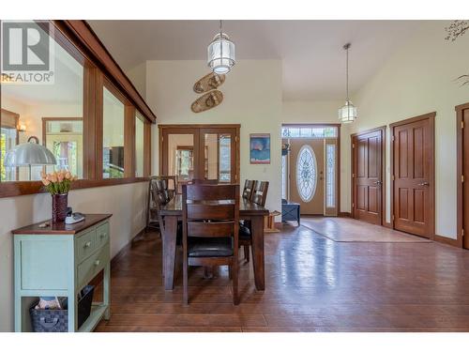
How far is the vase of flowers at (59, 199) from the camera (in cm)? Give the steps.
Edges: (58, 170), (62, 222)
Actual size ≈ 31.2 cm
Size in pixels = √((62 − 58)² + (222 − 170)²) = 52 px
Focal length ≈ 260 px
Distance from the camera = focal length × actual size / size in pixels = 260 × 31.2 / 52 = 156.0 cm
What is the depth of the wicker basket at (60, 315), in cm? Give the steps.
Edges: (31, 323), (92, 303)
Actual size ≈ 35.8 cm
Size in pixels = √((92 − 31)² + (323 − 303)²) = 64 px
Distance from the camera = focal length × actual size / size in pixels = 260 × 35.8 / 64 = 145.4 cm
